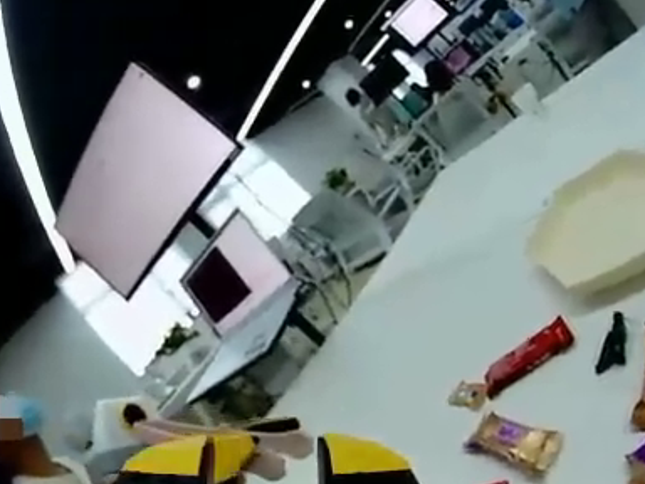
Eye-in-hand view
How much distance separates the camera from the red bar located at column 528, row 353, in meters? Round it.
0.27 meters
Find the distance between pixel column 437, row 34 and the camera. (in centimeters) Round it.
241 centimeters
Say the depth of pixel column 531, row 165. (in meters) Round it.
0.60 meters
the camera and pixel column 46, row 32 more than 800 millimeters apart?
Yep
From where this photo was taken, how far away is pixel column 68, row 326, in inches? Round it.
132 inches
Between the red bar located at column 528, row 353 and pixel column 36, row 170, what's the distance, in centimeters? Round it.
265 centimeters
